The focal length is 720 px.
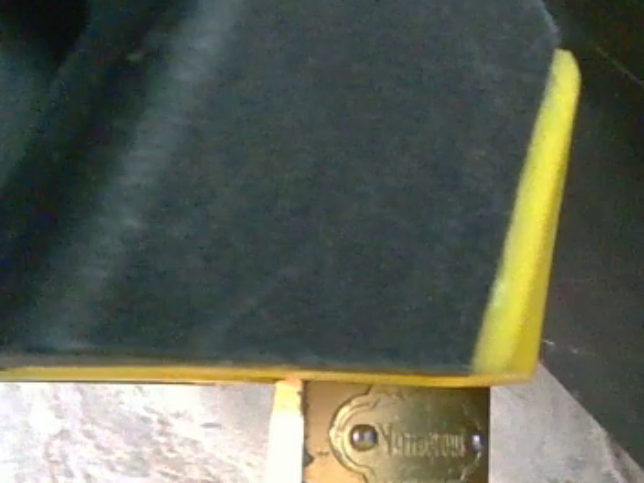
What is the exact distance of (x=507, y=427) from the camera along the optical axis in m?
0.15

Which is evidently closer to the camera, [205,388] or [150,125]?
[150,125]

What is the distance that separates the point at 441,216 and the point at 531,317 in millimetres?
14

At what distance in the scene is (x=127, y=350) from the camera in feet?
0.13

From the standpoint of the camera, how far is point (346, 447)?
77 mm

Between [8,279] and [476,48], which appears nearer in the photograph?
[8,279]

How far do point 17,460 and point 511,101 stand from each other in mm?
132

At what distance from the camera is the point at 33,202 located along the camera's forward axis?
0.04 meters

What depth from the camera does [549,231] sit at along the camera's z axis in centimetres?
6.6

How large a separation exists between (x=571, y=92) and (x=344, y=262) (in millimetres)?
35

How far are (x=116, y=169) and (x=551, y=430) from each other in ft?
0.43

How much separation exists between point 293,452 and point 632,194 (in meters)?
0.06

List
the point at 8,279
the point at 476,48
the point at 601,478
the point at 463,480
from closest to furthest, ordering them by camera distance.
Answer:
the point at 8,279, the point at 476,48, the point at 463,480, the point at 601,478

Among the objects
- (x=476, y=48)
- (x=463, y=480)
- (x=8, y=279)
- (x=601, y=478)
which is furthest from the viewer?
(x=601, y=478)

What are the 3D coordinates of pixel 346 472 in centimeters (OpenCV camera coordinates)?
(0.3, 2.5, 7.6)

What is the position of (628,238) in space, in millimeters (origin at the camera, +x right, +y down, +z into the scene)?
(48, -1, 110)

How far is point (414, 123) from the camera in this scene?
57 mm

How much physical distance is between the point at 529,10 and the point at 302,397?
45 mm

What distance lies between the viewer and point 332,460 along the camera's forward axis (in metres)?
0.08

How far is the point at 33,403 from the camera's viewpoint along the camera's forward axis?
0.16 meters

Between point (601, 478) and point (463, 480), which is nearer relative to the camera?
point (463, 480)

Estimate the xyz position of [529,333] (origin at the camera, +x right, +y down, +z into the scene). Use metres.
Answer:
(0.019, 0.008, 0.063)

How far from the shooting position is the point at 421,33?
0.06m
